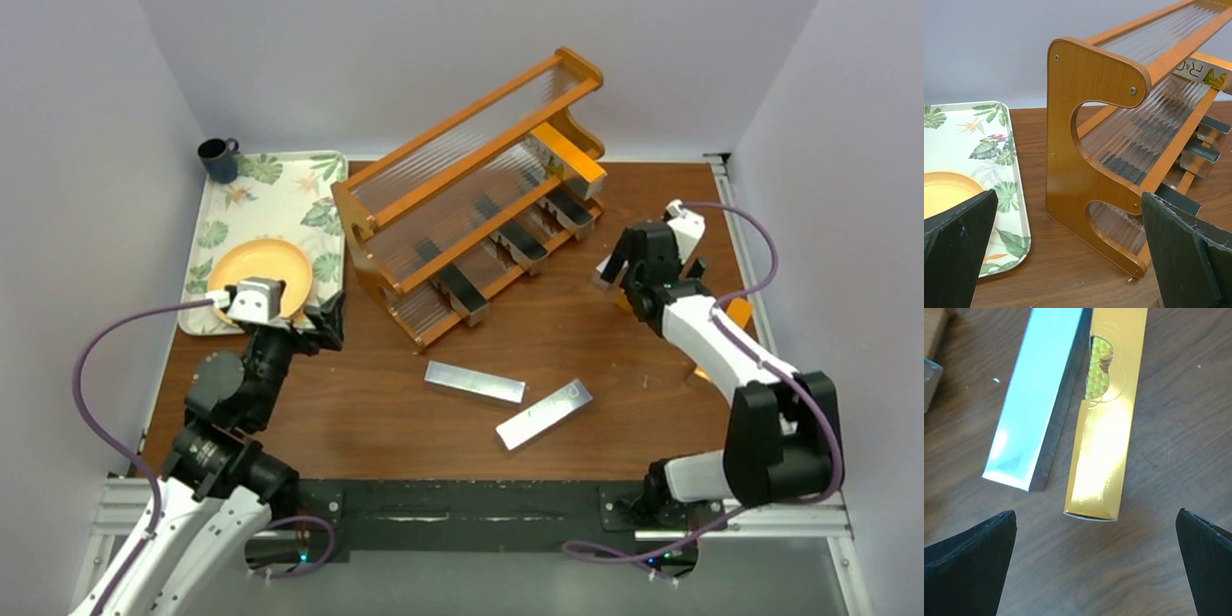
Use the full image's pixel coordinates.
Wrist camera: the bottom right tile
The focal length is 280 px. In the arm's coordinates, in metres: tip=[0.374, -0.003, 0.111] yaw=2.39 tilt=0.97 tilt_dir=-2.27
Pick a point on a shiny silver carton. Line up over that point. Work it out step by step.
Shiny silver carton: at (1037, 401)
Spot straight below the gripper: (1101, 514)
Gap right in the picture ≈ -0.048 m
Gap up in the picture ≈ 0.084 m
Picture right, in the arm's axes = (cos(yaw), sin(yaw)) = (cos(2.39), sin(2.39)) = (-0.731, 0.683)
Picture up, in the arm's axes = (-sin(yaw), cos(yaw)) = (-0.683, -0.731)
Move = gap right · picture right + gap up · picture up = -0.048 · (-0.731, 0.683) + 0.084 · (-0.683, -0.731) = (-0.022, -0.094) m
Goal = tip + move = (0.374, -0.003) + (-0.022, -0.094) = (0.352, -0.097) m
Distance to move = √((-0.022)² + (-0.094)²) = 0.097 m
Lined up already (within 0.02 m)? 0.097 ≥ 0.02, so no
